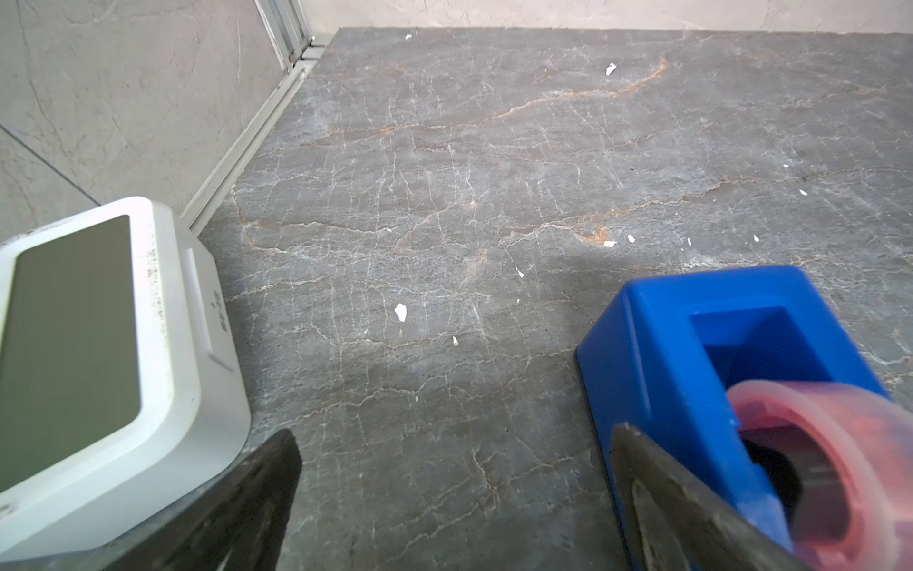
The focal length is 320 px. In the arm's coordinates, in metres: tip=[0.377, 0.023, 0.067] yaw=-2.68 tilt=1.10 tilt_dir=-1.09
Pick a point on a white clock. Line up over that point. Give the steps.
White clock: pixel (98, 346)
Going straight down, the gripper lands at: (460, 475)
Gap right in the picture ≈ -0.142 m
Gap up in the picture ≈ 0.037 m
Picture right, in the arm's axes = (cos(yaw), sin(yaw)) = (cos(-2.68), sin(-2.68)) = (-0.895, -0.445)
Picture up, in the arm's axes = (-sin(yaw), cos(yaw)) = (0.445, -0.895)
Move = gap right × picture right + gap up × picture up = -0.142 × (-0.895, -0.445) + 0.037 × (0.445, -0.895) = (0.144, 0.030) m
Goal = tip + move = (0.377, 0.023) + (0.144, 0.030) = (0.521, 0.053) m
Length of the move = √(0.144² + 0.030²) = 0.147 m
Lined up to begin with (within 0.02 m)? 0.147 ≥ 0.02, so no
